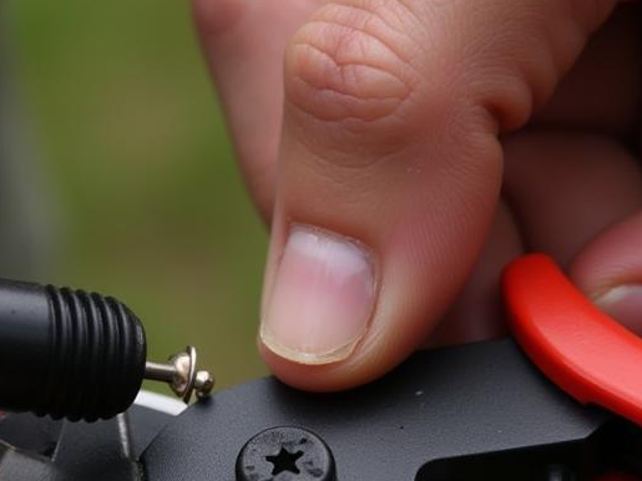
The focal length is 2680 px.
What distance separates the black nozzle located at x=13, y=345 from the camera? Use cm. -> 29.5 cm
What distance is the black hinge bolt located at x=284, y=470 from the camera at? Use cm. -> 31.4 cm
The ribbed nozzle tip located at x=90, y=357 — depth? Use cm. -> 29.9 cm
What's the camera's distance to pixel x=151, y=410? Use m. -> 0.329 m
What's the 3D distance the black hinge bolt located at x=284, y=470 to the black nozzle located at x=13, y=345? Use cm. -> 3.9 cm
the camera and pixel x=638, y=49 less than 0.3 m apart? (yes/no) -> no
